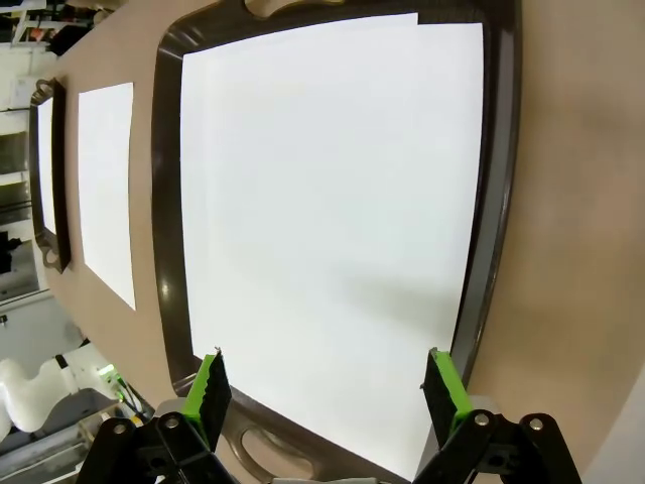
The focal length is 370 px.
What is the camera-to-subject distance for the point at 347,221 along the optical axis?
8.52 inches

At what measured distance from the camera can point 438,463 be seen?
77 millimetres

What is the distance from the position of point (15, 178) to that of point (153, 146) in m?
4.07

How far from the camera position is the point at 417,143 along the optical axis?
181 millimetres

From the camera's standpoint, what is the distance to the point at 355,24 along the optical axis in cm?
18.5

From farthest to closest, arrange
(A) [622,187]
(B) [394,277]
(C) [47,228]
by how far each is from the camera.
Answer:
(C) [47,228] > (B) [394,277] > (A) [622,187]

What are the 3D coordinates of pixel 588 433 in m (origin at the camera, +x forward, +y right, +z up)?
(0.152, 0.153, -0.107)

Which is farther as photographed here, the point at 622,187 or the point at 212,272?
the point at 212,272

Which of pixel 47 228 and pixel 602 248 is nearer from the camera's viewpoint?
pixel 602 248

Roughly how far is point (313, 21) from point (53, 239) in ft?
2.54

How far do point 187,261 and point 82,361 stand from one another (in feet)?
2.54

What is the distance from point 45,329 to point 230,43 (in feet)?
15.36

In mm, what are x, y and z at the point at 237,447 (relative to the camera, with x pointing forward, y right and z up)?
(316, -86, -194)

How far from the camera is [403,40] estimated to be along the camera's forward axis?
171mm

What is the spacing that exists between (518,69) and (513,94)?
0.01 meters

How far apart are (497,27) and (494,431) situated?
0.17m

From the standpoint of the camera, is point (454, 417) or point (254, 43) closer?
point (454, 417)

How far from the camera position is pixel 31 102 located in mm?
619

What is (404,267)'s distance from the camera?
201mm

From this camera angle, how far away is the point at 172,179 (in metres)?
0.30

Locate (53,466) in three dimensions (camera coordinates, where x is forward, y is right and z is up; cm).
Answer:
(280.9, -315.8, -252.1)

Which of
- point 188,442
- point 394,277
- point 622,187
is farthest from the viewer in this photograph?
point 394,277

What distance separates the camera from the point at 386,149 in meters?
0.19
